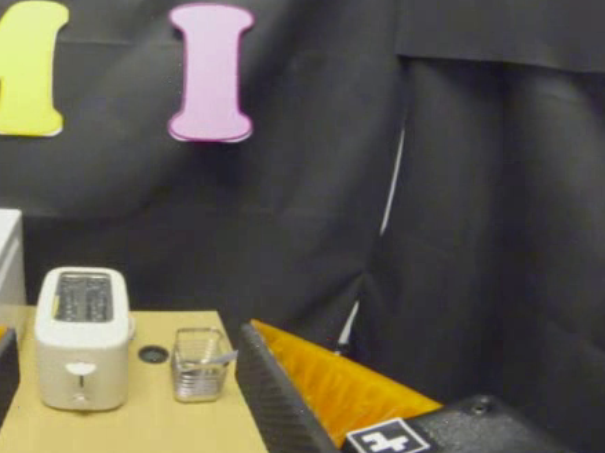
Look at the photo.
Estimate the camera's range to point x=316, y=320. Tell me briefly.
Depth: 1.099 metres.
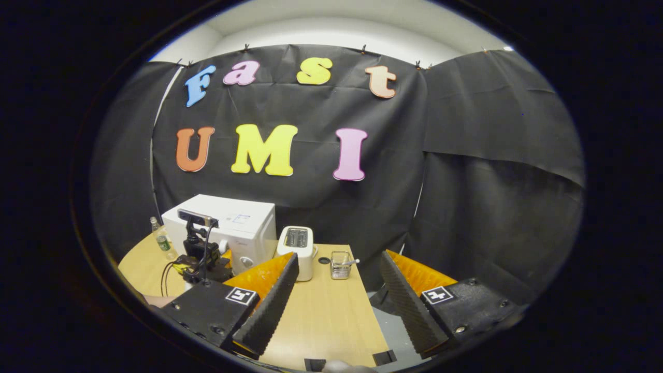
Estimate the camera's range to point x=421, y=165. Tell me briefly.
Depth: 0.838 metres.
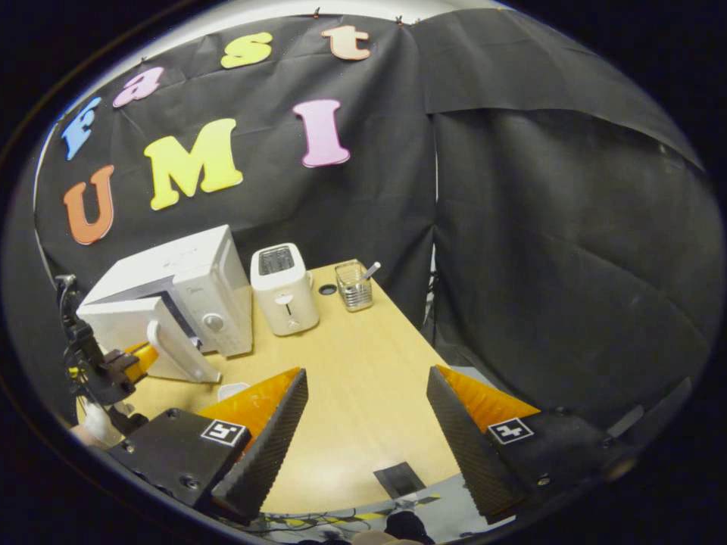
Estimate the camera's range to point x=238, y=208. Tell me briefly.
Depth: 0.710 metres.
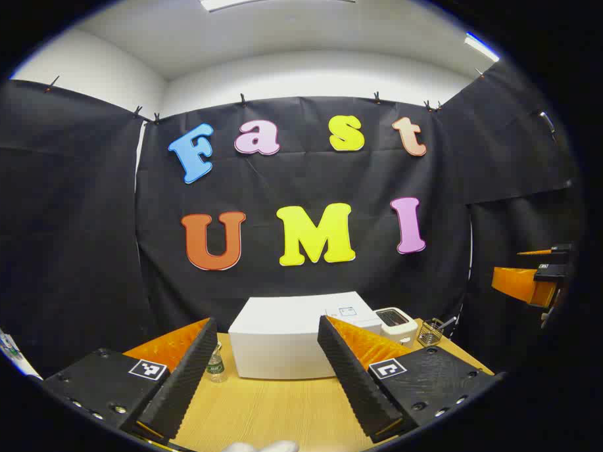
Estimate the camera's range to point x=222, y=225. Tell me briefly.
Depth: 0.882 metres.
